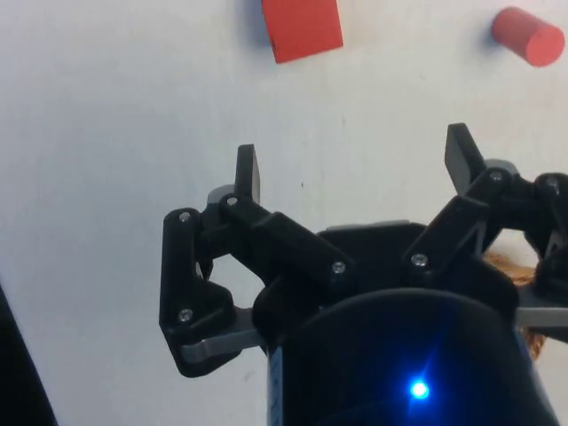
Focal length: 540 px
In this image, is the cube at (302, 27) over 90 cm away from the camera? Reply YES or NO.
NO
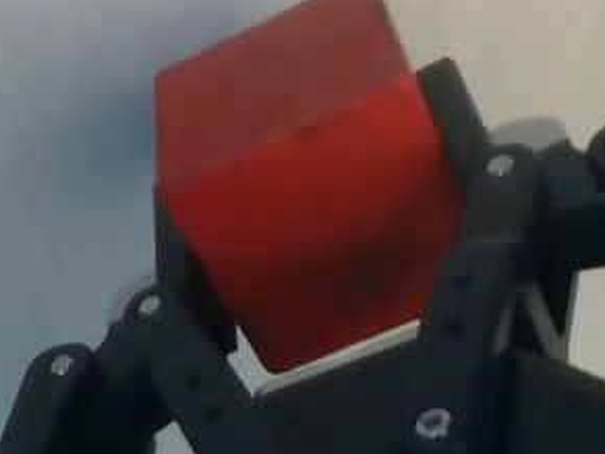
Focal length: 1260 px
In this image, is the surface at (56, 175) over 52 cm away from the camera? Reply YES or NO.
NO
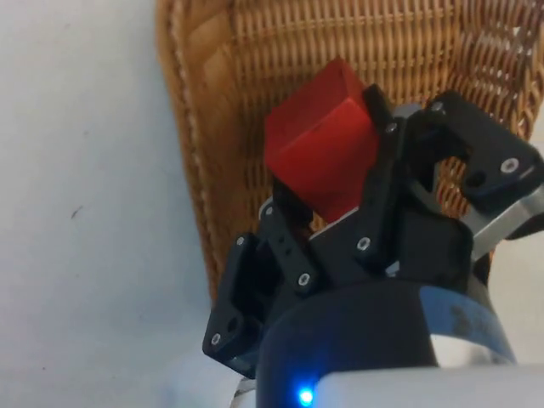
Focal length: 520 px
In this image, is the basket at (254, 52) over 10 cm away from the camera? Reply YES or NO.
YES
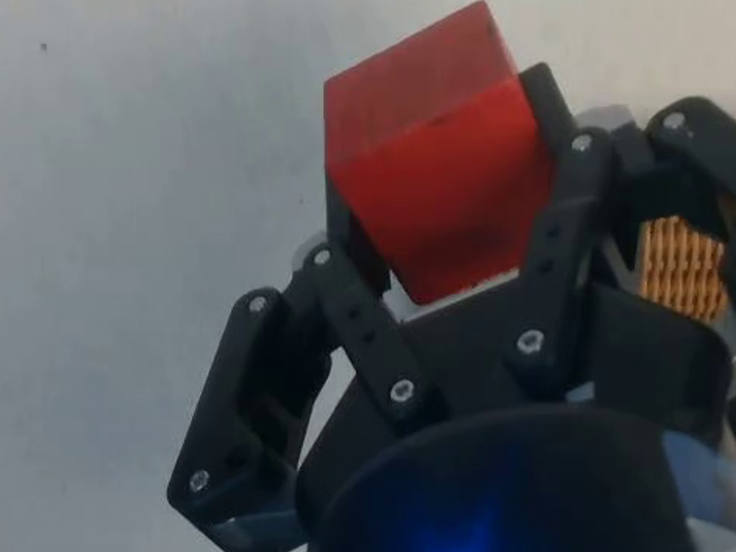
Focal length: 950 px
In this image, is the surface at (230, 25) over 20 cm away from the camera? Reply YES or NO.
YES
